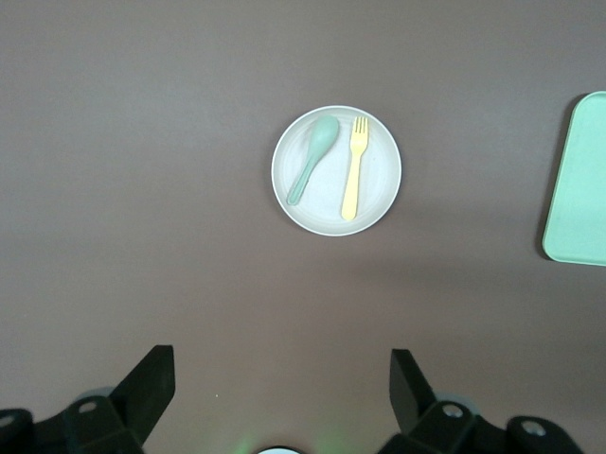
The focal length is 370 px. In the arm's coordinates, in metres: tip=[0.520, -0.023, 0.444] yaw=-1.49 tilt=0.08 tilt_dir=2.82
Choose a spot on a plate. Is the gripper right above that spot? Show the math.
Plate: pixel (316, 213)
Spot straight below the gripper: (307, 228)
Offset right in the image: about 0.015 m
Offset up in the image: about 0.022 m
Image right, in the arm's axes = (cos(yaw), sin(yaw)) = (cos(-1.49), sin(-1.49)) = (0.081, -0.997)
Image up, in the arm's axes = (-sin(yaw), cos(yaw)) = (0.997, 0.081)
Move = offset right * image right + offset up * image up = 0.015 * (0.081, -0.997) + 0.022 * (0.997, 0.081) = (0.023, -0.013) m
Goal = tip + move = (0.520, -0.023) + (0.023, -0.013) = (0.543, -0.036) m
Length of the move = sqrt(0.023^2 + (-0.013)^2) = 0.026 m
Lined up (within 0.02 m)? 0.026 >= 0.02, so no
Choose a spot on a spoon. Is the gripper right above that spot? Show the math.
Spoon: pixel (325, 131)
Spot straight below the gripper: (307, 228)
Offset right in the image: about 0.030 m
Offset up in the image: about 0.147 m
Image right, in the arm's axes = (cos(yaw), sin(yaw)) = (cos(-1.49), sin(-1.49)) = (0.081, -0.997)
Image up, in the arm's axes = (-sin(yaw), cos(yaw)) = (0.997, 0.081)
Move = offset right * image right + offset up * image up = 0.030 * (0.081, -0.997) + 0.147 * (0.997, 0.081) = (0.149, -0.018) m
Goal = tip + move = (0.520, -0.023) + (0.149, -0.018) = (0.669, -0.041) m
Length of the move = sqrt(0.149^2 + (-0.018)^2) = 0.150 m
Lined up (within 0.02 m)? 0.150 >= 0.02, so no
